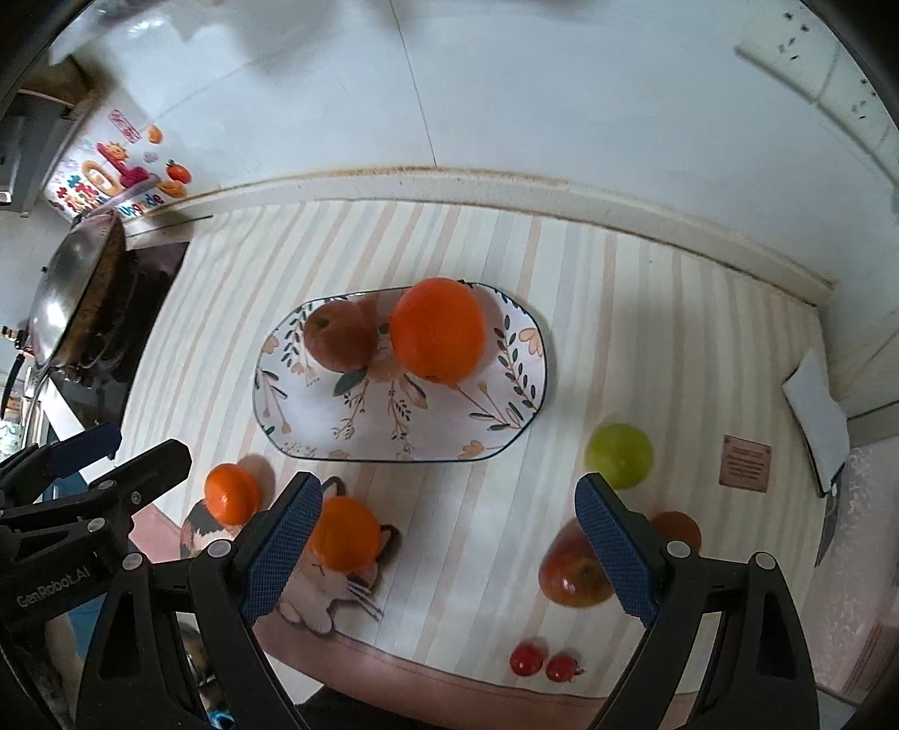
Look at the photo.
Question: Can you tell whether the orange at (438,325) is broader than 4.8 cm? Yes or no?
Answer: yes

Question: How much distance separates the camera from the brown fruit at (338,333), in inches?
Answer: 10.5 in

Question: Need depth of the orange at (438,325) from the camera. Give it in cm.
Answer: 24.1 cm

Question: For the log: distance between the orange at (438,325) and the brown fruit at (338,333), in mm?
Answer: 84 mm

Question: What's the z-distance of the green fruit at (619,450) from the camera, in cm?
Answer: 22.3 cm

